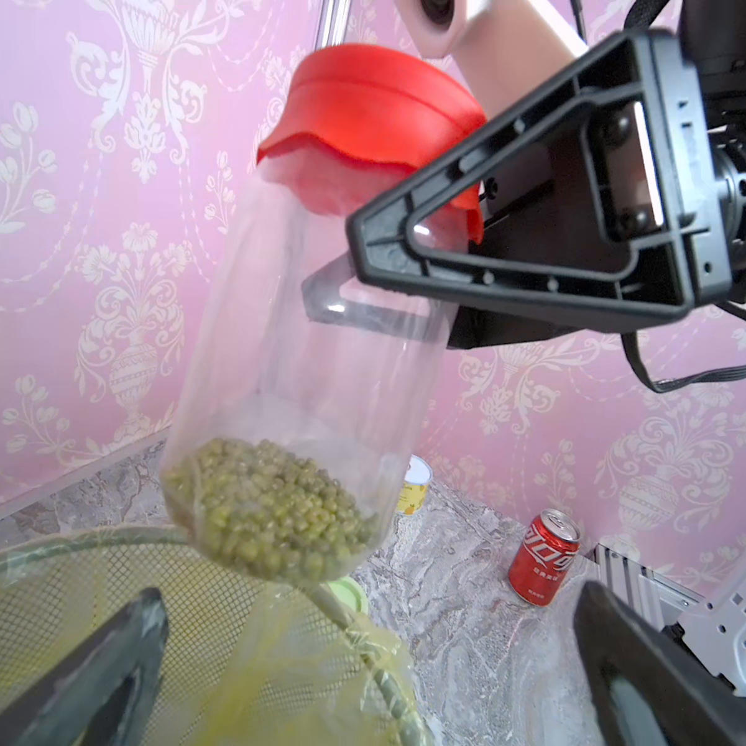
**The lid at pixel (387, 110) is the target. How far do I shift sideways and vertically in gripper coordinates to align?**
Right by 0.4 cm, up by 9.4 cm.

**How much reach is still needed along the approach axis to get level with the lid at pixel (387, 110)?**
5.9 cm.

